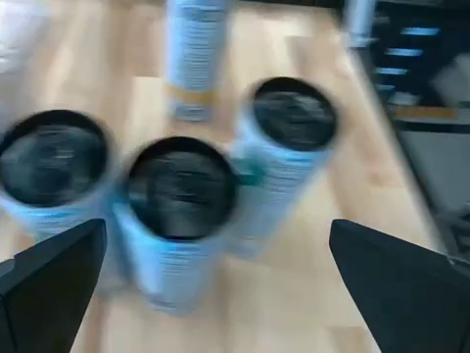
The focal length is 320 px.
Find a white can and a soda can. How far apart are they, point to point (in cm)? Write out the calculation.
White can: at (47, 219), depth: about 13.6 cm
Soda can: at (53, 162), depth: about 14.1 cm
Gap across the image: about 2.5 cm
Depth gap = 14.1 - 13.6 = 0.5 cm
Distance = sqrt(gap across the image^2 + depth gap^2) = sqrt(2.5^2 + 0.5^2) = 2.5 cm
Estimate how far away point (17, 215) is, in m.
0.14
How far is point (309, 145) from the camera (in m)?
0.16
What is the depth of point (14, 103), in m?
0.36
